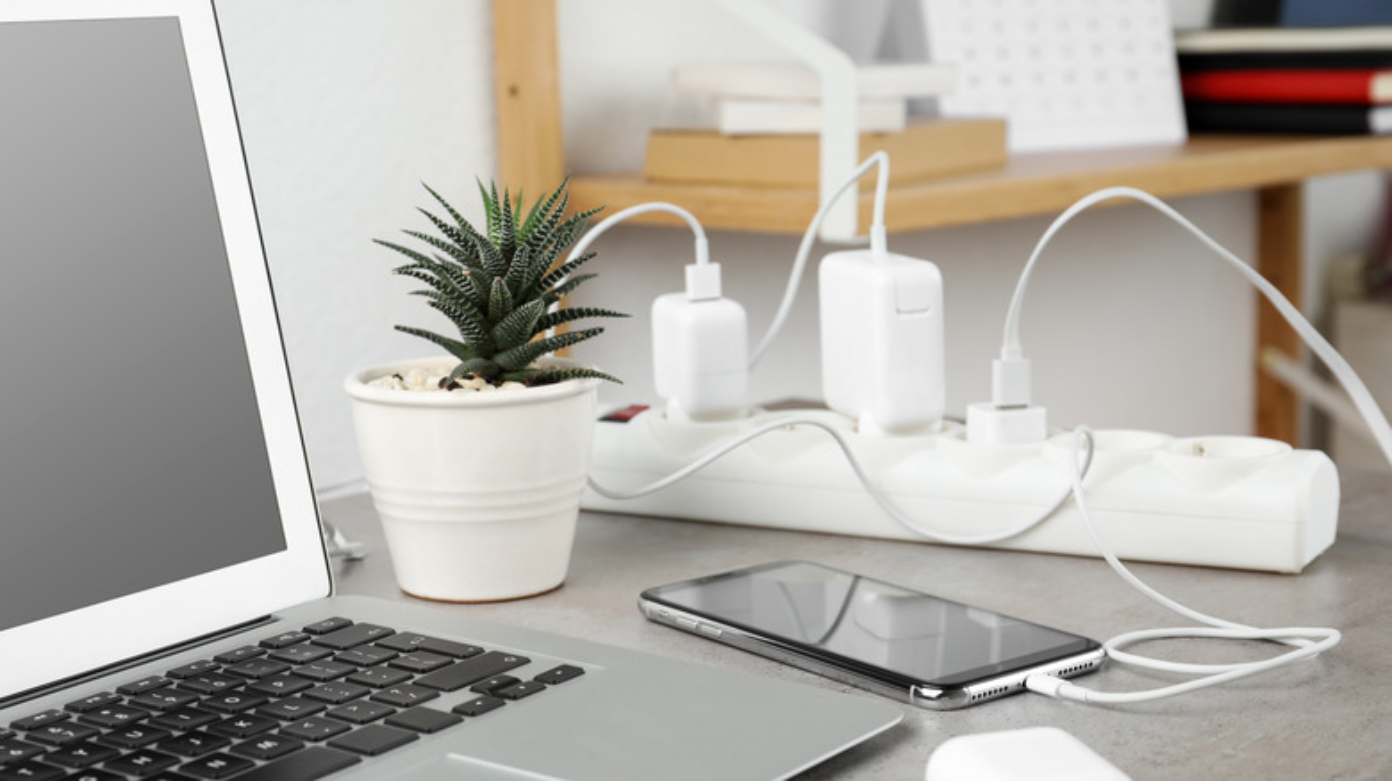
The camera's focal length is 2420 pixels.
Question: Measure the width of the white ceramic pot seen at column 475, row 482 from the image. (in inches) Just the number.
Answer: 3.5

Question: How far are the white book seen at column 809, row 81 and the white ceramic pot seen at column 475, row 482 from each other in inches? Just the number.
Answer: 15.6

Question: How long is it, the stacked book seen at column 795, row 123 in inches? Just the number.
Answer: 6.7

